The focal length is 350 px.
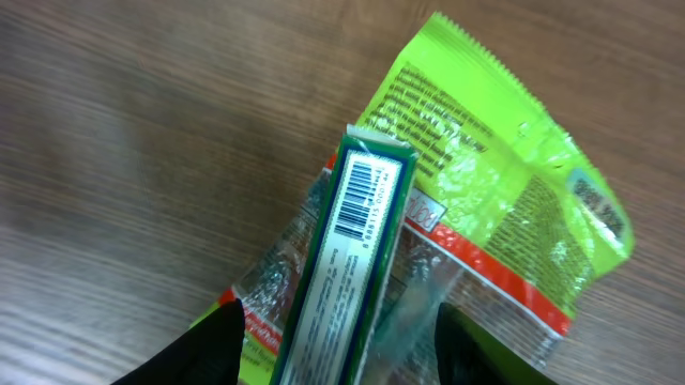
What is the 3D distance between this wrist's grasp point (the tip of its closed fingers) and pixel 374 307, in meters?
0.017

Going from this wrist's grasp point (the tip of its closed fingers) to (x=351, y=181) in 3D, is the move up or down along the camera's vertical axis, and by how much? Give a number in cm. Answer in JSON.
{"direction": "up", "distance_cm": 3.8}

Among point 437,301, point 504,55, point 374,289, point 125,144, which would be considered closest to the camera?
point 374,289

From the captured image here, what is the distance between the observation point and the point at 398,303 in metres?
0.139

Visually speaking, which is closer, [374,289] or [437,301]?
[374,289]

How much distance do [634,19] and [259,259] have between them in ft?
0.786

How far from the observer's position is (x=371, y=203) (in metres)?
0.108

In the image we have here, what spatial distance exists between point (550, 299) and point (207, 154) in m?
0.163

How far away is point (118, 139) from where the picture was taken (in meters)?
0.163

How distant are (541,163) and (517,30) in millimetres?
79

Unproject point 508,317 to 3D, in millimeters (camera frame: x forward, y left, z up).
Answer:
(137, -67, -50)

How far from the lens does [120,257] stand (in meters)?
0.157

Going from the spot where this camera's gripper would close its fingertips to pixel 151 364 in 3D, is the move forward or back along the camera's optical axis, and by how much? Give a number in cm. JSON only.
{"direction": "back", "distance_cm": 3.4}

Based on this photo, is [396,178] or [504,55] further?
[504,55]

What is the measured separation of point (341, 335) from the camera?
0.107 metres

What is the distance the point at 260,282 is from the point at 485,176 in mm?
104

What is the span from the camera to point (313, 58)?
174mm

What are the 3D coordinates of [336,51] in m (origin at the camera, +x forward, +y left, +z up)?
(0.176, 0.001, 0.071)

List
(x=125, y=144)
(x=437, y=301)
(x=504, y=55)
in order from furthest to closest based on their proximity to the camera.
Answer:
(x=504, y=55) → (x=125, y=144) → (x=437, y=301)

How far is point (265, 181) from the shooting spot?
16.6cm

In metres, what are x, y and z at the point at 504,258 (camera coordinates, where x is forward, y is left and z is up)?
(0.137, -0.066, -0.026)

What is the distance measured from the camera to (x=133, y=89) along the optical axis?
166 millimetres

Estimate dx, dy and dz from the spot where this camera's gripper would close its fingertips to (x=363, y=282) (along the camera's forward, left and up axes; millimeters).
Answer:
(13, -8, 7)

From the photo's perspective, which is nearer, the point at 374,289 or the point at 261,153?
the point at 374,289

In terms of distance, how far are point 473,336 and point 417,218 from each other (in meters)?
0.075

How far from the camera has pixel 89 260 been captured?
0.156 metres

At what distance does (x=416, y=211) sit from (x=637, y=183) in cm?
13.0
